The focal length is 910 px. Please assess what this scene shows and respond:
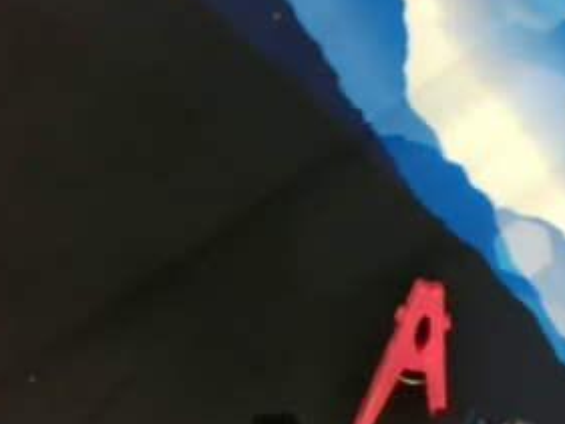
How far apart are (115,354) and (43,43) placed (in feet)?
0.335

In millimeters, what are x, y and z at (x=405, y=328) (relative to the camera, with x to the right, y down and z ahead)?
(39, 37, 288)

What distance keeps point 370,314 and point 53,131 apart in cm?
11.7

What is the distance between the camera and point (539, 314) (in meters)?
0.293

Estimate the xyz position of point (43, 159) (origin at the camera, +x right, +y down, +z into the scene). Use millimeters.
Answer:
(-76, -17, 297)

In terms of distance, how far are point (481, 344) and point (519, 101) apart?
81mm

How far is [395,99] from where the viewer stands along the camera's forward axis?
28.6 cm

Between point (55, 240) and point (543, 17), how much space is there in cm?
17.1

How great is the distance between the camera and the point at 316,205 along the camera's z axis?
0.961 ft

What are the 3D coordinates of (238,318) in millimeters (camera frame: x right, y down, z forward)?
(-14, 35, 300)

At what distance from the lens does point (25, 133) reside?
29.7cm

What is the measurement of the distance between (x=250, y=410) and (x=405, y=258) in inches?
2.84

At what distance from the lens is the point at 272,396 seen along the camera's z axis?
11.93 inches

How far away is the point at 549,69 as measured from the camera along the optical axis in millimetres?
281

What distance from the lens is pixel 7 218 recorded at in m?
0.301

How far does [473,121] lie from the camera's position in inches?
11.23

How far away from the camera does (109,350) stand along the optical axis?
1.000 ft

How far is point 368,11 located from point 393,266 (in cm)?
8.2
